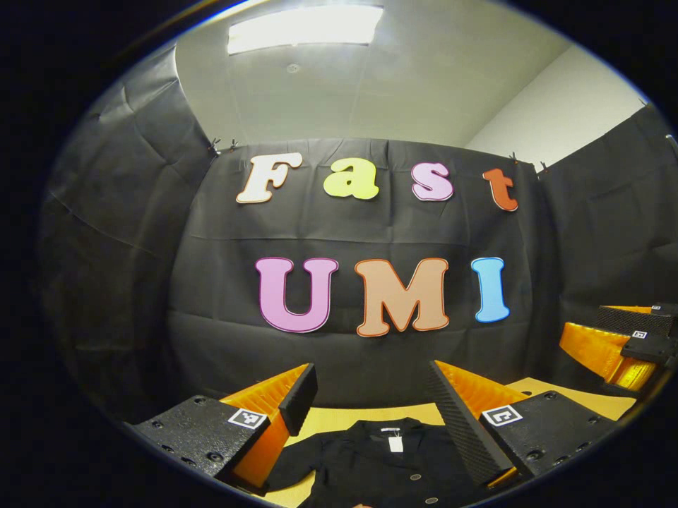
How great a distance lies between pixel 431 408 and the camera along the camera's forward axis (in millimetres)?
548

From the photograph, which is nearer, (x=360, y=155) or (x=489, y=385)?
(x=489, y=385)

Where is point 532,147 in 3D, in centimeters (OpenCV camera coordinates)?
(127.8, -85.3, 91.9)

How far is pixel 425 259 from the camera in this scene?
2.410ft

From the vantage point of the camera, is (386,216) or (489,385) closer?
(489,385)

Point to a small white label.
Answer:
(396, 443)

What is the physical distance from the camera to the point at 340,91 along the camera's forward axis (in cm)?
152.3

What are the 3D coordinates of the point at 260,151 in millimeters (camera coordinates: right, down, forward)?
(-418, -584, 980)

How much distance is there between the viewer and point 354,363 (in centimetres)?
65.6

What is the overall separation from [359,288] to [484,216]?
1.950ft

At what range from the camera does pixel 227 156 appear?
971 millimetres

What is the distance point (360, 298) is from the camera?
28.33 inches

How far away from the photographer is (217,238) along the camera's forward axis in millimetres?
825

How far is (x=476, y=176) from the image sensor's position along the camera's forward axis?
0.815 meters

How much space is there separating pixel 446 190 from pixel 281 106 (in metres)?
1.927

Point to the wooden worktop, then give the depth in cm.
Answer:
(343, 418), 53.9 cm

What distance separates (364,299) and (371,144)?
0.795 metres

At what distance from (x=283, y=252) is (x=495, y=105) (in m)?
2.282

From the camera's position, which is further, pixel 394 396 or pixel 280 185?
pixel 280 185
